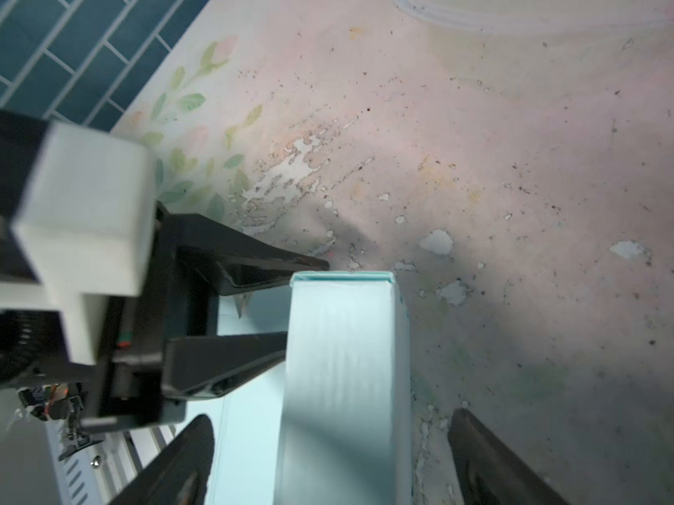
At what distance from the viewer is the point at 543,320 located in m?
0.171

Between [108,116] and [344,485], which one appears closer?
[344,485]

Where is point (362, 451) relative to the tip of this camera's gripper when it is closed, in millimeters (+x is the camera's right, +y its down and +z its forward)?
(12, 6, -2)

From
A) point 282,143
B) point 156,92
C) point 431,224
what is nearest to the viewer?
point 431,224

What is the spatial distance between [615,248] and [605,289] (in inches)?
0.95

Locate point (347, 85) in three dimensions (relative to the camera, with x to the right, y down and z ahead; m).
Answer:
(0.010, -0.151, 0.284)

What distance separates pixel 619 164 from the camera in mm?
183

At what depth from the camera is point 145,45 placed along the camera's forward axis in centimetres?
46.2

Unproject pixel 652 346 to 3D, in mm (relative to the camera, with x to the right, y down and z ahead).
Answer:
(164, 46, 151)

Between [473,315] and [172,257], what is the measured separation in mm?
176

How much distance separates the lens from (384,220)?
22.6 cm

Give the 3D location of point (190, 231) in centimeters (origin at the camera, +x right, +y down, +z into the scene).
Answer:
(-7.3, -0.9, 14.0)

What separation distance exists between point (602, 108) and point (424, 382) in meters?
0.205

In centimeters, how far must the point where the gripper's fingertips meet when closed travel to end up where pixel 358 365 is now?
2.1

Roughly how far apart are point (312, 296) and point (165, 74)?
1.556 ft

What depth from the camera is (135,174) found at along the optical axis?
0.070 metres

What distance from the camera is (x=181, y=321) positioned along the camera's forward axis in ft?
0.435

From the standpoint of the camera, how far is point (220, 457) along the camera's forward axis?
213 mm

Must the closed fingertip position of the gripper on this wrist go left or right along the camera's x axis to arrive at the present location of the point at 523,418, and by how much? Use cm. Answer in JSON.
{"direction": "right", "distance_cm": 10.8}

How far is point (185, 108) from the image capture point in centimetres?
37.4

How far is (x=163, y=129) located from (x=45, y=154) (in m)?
0.382

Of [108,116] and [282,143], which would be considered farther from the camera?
[108,116]

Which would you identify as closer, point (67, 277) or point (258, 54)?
point (67, 277)

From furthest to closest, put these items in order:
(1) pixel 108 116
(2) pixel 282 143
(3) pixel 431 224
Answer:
(1) pixel 108 116 → (2) pixel 282 143 → (3) pixel 431 224

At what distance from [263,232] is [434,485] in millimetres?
215

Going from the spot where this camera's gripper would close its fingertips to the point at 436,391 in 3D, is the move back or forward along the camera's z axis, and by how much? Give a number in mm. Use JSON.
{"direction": "forward", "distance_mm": 86}

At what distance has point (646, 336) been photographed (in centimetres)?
15.3
